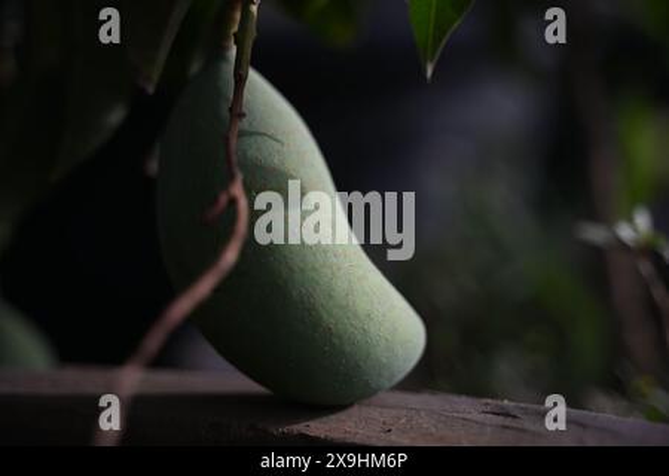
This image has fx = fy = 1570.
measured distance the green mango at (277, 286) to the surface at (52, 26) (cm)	19
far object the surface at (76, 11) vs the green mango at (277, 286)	surface at (76, 11)
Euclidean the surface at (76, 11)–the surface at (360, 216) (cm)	15
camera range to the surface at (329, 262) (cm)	58
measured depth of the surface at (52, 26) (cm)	68
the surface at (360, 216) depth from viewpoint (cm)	63
